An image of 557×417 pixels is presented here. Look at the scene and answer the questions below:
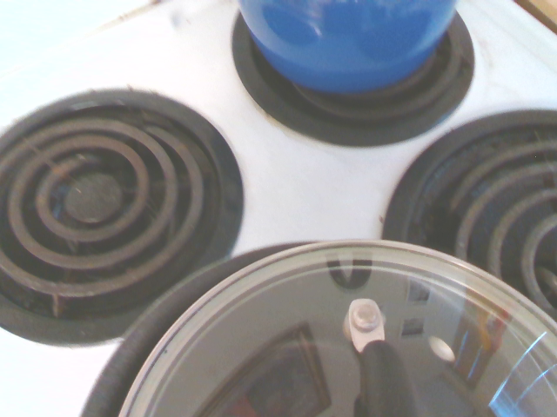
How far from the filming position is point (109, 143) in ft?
1.16

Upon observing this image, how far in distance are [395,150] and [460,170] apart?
4.5 centimetres

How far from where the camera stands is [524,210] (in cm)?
32.4

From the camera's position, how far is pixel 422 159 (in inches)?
13.91

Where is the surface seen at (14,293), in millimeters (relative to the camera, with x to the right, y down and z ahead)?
(-155, 52, 310)

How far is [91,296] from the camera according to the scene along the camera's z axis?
305 mm

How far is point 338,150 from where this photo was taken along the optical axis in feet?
1.20

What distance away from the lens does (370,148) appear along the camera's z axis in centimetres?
36.7

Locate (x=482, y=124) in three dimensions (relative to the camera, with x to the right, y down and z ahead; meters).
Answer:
(0.138, -0.054, 0.363)

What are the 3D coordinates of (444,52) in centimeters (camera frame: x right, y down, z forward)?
(11.8, -10.9, 38.2)

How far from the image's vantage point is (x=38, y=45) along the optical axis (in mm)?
400

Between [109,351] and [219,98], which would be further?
[219,98]

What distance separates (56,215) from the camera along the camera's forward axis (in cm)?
33.0

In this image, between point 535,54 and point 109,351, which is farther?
point 535,54

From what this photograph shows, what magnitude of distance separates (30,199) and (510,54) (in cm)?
35.7

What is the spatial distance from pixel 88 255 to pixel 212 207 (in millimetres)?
80

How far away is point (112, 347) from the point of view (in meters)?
0.30

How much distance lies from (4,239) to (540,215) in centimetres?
32.4

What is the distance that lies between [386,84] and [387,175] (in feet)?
0.20

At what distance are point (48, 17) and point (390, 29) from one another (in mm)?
264
